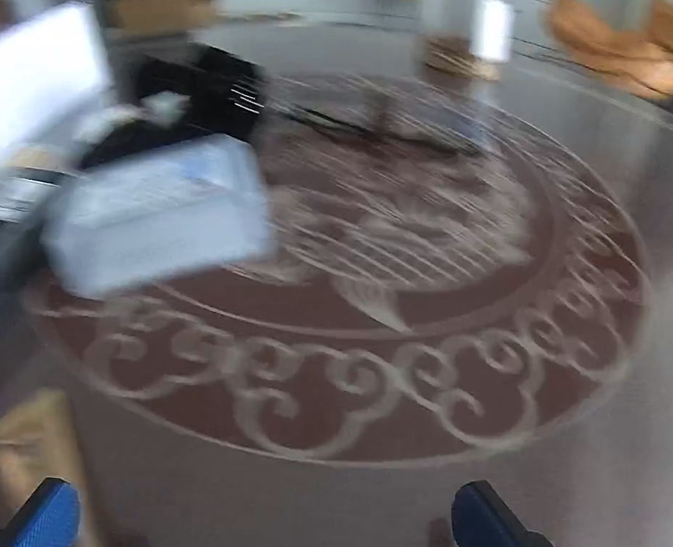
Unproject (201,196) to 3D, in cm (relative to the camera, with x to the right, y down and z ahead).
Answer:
(-5.0, -3.0, 16.1)

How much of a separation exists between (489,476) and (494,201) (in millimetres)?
148

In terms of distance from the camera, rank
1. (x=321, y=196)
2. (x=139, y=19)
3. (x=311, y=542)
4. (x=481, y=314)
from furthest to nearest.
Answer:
(x=139, y=19) → (x=321, y=196) → (x=481, y=314) → (x=311, y=542)

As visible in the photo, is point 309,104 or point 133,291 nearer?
point 133,291

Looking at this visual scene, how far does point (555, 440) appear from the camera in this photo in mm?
130

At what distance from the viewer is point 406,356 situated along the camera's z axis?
15.4 centimetres

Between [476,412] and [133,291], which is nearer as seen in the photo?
[476,412]

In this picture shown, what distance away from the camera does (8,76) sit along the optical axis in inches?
10.60

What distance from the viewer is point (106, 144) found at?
8.36 inches

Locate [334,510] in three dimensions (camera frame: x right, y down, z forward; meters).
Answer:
(0.001, 0.067, 0.114)

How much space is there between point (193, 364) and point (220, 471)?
4.3 cm

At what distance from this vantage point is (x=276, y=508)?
114mm

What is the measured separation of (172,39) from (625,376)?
2.061 ft

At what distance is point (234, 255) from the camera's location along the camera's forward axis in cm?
18.3

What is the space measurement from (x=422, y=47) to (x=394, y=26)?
2.425 m

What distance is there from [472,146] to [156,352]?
0.225 metres

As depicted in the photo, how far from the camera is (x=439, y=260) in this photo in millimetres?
190

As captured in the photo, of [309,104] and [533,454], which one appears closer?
[533,454]

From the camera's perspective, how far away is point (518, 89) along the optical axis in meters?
0.368

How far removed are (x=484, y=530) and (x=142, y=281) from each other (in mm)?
160

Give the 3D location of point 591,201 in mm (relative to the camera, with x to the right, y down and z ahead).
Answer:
(155, -50, 236)

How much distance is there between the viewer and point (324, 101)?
12.50 inches

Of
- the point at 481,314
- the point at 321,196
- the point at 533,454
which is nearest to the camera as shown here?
the point at 533,454
